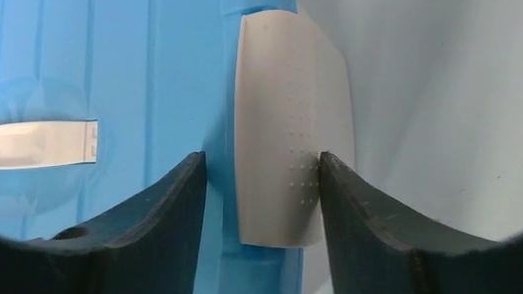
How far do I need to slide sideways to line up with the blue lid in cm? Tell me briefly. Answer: Approximately 7.5 centimetres to the left.
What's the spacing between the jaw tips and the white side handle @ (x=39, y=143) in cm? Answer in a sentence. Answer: The fingertips are 12.3 centimetres from the white side handle @ (x=39, y=143).
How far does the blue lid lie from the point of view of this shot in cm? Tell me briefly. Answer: Roughly 18.5 centimetres.
